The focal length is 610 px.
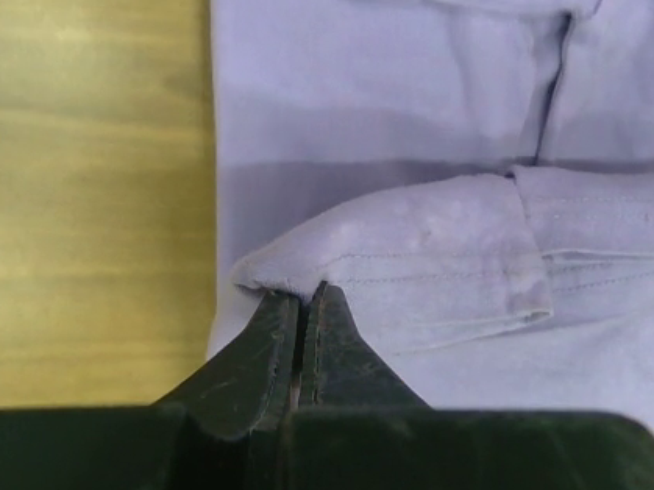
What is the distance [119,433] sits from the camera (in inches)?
1.32

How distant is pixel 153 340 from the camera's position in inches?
8.90

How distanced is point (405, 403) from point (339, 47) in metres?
0.155

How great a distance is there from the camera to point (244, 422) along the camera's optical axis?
69mm

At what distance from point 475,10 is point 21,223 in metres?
0.171

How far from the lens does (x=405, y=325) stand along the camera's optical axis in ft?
0.549

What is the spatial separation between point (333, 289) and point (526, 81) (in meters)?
0.136

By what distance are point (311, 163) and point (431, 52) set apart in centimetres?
5.8

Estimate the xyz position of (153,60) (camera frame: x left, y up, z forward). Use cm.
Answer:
(5.6, 5.9, 19.5)

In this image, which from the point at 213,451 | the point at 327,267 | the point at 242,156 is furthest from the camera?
the point at 242,156

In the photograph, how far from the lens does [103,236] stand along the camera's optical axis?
20.9 centimetres

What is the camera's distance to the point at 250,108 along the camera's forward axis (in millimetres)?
203

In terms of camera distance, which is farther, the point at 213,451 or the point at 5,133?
the point at 5,133

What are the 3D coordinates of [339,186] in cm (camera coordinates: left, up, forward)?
(-0.5, 2.1, 22.1)

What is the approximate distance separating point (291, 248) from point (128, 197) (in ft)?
0.287

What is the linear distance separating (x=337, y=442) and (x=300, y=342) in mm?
74

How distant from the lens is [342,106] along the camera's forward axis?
21.1cm

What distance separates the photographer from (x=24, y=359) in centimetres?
21.6

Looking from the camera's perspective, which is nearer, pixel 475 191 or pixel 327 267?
pixel 327 267

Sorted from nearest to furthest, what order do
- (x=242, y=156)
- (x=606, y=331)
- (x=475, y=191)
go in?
(x=475, y=191) < (x=242, y=156) < (x=606, y=331)

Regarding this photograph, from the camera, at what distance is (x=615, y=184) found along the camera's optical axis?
0.201 metres

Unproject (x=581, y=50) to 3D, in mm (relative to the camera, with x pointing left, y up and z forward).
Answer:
(-95, 73, 224)

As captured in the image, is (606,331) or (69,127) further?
(606,331)
